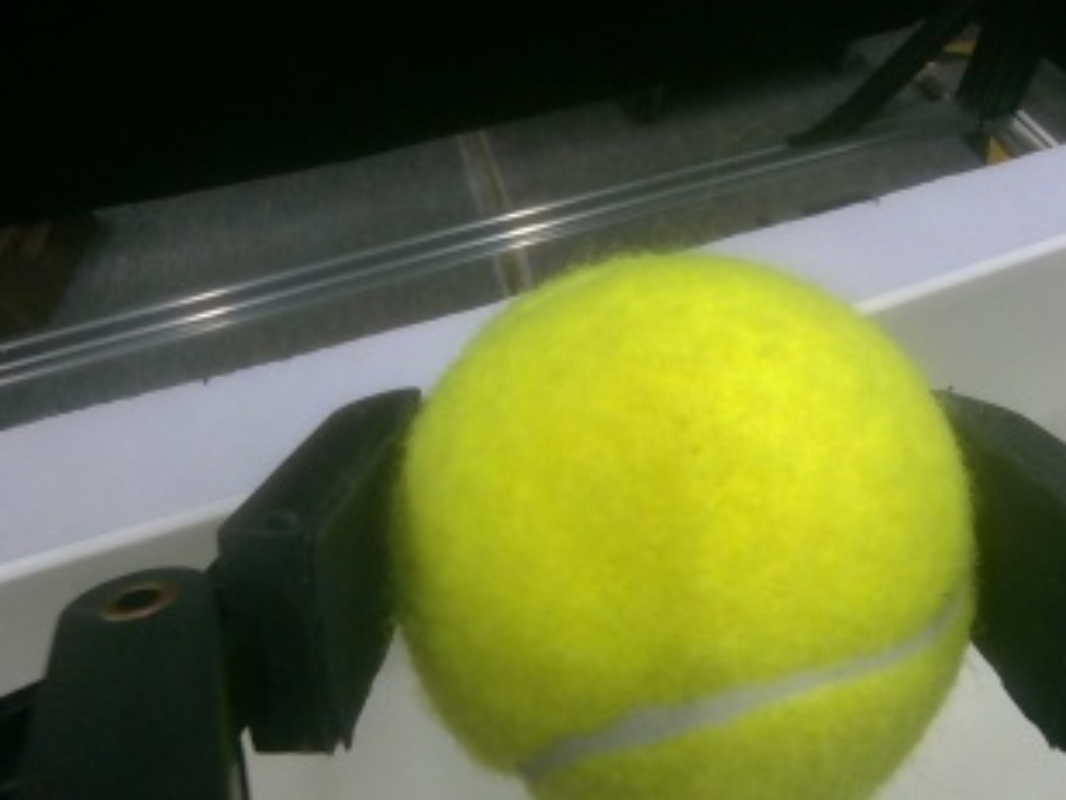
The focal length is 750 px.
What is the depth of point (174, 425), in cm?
22.6
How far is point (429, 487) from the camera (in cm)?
7.7
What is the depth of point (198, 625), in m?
0.061
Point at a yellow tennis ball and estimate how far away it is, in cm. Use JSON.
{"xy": [681, 539], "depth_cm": 6.7}
